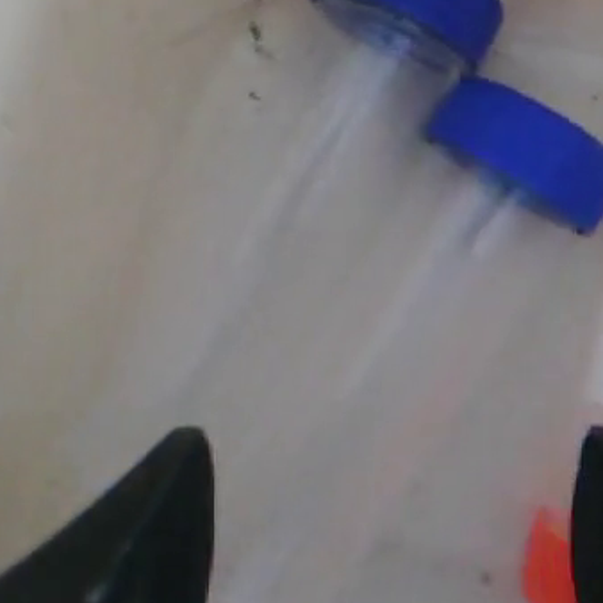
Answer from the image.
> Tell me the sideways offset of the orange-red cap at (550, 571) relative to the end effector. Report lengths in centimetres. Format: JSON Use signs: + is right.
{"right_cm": 2.8}
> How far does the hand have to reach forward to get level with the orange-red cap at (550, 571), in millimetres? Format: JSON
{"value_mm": 29}
